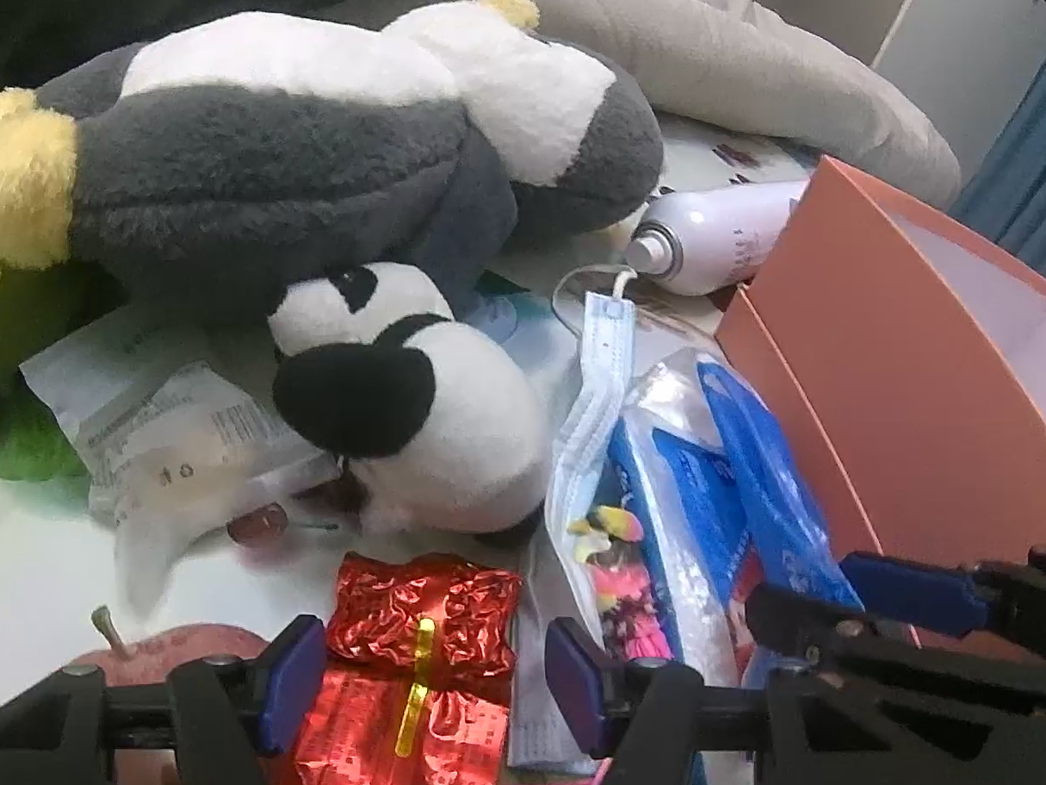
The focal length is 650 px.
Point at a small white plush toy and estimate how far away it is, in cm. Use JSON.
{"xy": [439, 423], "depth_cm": 15.3}
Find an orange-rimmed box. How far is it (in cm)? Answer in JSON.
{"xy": [951, 408], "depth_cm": 17.9}
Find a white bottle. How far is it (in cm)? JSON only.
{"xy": [697, 245], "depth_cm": 29.8}
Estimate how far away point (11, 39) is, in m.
0.227
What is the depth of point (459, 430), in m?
0.155
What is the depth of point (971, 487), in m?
0.170
